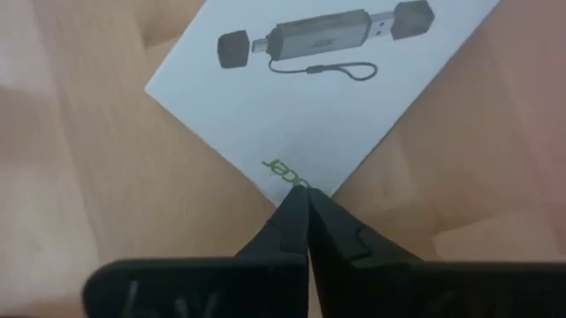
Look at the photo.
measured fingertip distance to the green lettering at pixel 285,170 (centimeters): 1.7
